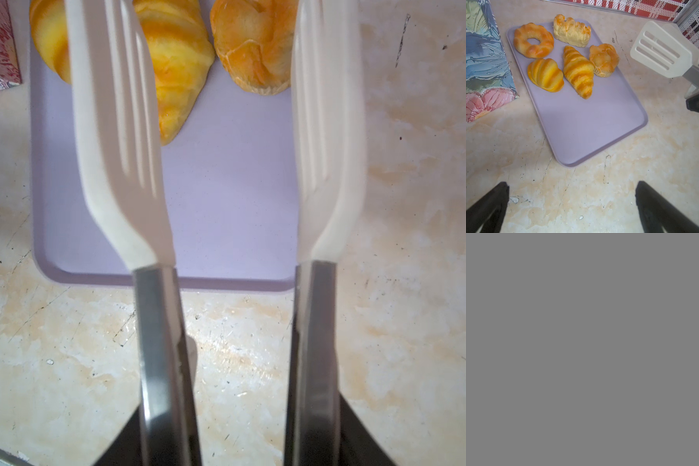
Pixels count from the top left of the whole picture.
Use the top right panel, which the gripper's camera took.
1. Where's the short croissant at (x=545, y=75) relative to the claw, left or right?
Left
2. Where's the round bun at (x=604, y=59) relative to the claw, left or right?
Right
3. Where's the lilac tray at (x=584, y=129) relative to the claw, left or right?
Right
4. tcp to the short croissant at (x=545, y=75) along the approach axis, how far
23.5 centimeters
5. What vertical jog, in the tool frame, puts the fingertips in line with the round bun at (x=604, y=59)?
Up 5.5 centimeters
